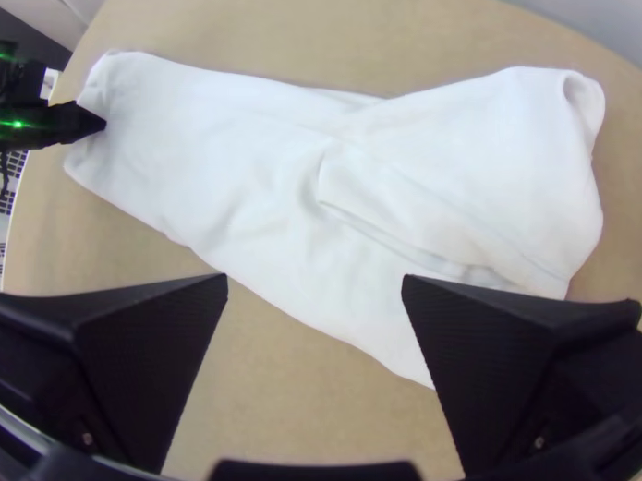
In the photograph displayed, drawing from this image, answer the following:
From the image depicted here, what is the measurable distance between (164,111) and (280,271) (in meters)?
0.223

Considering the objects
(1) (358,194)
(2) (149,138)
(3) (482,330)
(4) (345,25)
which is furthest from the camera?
(2) (149,138)

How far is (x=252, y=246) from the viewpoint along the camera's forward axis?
261 mm

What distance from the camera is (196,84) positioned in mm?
292

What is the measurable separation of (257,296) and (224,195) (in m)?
0.094

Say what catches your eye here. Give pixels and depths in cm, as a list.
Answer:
- shirt [244, 166]: 26.8 cm

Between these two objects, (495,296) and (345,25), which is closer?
(495,296)

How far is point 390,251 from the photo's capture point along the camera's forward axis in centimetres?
22.9

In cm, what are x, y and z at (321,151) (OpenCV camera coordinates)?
(0.1, -6.9, 24.0)

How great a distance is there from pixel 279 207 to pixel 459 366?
20.4 cm

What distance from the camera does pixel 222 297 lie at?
4.24 inches

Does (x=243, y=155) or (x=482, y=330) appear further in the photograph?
(x=243, y=155)

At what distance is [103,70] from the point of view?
1.123 ft

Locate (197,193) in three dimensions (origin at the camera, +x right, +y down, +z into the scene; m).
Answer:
(-0.117, -0.042, 0.281)

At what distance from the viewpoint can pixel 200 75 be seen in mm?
292

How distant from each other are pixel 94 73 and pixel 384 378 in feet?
1.816

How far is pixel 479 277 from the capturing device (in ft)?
0.686

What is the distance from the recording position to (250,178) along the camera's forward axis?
266 mm
